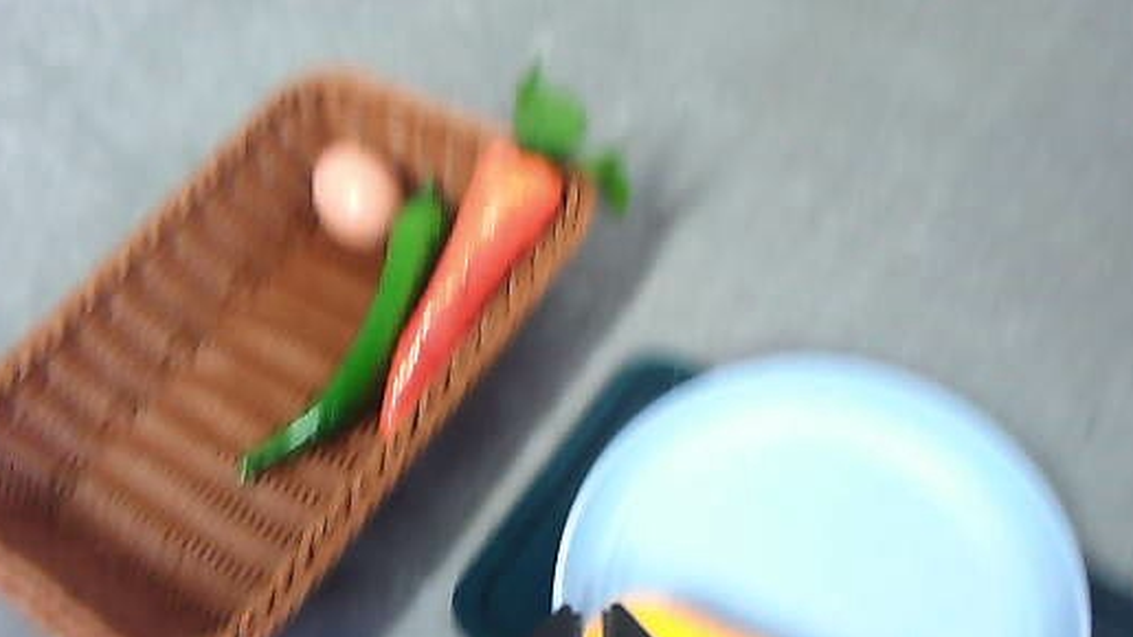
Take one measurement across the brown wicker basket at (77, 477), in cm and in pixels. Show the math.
Actual span: about 29.1 cm
Opposite edges: (32, 618), (457, 114)
Span in pixels = sqrt((457 - 32)^2 + (618 - 114)^2) = 659 px
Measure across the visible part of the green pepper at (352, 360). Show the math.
Actual span: about 14.2 cm
Opposite edges: (291, 456), (447, 211)
Span in pixels = sqrt((447 - 291)^2 + (456 - 211)^2) = 290 px
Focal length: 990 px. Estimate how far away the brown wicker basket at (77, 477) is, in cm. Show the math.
Distance from the camera = focal length * actual span / span in pixels = 990 * 29.1 / 659 = 43.7 cm
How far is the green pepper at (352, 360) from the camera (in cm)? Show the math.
Distance from the camera = focal length * actual span / span in pixels = 990 * 14.2 / 290 = 48.5 cm
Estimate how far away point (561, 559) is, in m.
0.41
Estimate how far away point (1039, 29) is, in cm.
56.5
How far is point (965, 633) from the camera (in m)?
0.39
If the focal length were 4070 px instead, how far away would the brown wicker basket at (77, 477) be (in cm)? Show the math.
Distance from the camera = focal length * actual span / span in pixels = 4070 * 29.1 / 659 = 179.7 cm
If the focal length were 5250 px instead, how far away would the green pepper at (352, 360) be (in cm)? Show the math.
Distance from the camera = focal length * actual span / span in pixels = 5250 * 14.2 / 290 = 257.1 cm
